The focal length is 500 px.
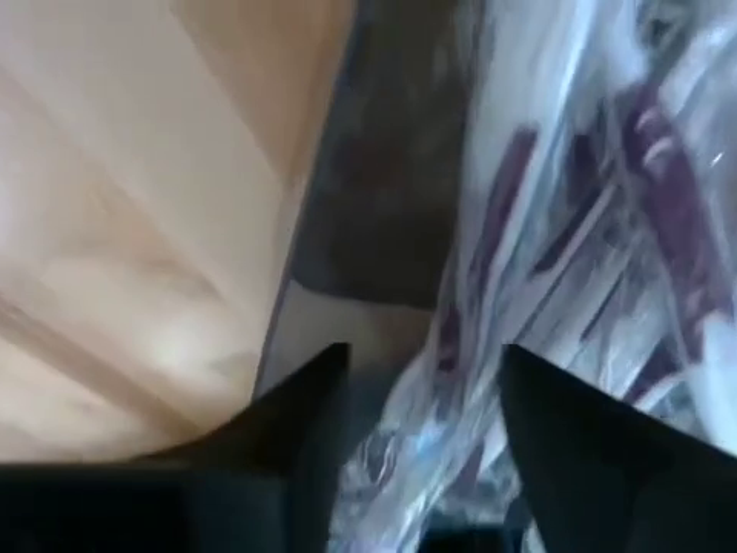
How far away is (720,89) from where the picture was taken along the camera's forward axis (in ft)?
0.32

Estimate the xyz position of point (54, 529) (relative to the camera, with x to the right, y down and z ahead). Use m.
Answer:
(-0.023, 0.019, 0.037)

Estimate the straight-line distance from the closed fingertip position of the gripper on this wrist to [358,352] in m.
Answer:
0.11

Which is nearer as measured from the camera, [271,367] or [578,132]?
[578,132]

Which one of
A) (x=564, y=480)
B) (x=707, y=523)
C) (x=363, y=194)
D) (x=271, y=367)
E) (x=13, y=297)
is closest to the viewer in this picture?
(x=707, y=523)

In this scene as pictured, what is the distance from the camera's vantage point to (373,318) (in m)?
0.20

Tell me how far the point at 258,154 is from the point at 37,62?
0.06 metres

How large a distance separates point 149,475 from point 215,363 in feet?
0.62

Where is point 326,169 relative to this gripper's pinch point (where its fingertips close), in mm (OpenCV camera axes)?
(-25, -50, 40)

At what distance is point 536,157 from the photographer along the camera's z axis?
0.11 m

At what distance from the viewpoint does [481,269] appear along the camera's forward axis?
0.380 ft

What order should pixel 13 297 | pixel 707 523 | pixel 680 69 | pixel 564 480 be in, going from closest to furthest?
pixel 707 523, pixel 564 480, pixel 680 69, pixel 13 297

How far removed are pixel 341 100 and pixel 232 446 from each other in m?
0.10

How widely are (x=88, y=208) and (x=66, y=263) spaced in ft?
0.09

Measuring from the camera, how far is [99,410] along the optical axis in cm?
23.7

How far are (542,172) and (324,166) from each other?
0.215ft

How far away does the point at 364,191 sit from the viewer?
15.6 cm

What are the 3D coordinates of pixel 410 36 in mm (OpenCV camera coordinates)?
(10, -59, 122)

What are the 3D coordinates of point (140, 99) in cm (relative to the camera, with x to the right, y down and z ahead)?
(-5.8, -4.5, 12.8)

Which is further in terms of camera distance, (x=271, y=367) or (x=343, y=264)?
(x=271, y=367)

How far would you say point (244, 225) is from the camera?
0.531 ft

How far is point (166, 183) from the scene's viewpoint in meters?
0.15

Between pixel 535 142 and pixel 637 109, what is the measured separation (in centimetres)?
2.0

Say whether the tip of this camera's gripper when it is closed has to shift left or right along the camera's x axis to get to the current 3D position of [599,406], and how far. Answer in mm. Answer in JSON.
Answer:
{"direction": "right", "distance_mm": 23}

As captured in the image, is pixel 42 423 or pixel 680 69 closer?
pixel 680 69

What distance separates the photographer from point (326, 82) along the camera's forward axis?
0.13 metres

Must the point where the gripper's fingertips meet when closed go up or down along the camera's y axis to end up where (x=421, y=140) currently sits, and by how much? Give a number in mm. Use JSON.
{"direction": "up", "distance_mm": 58}
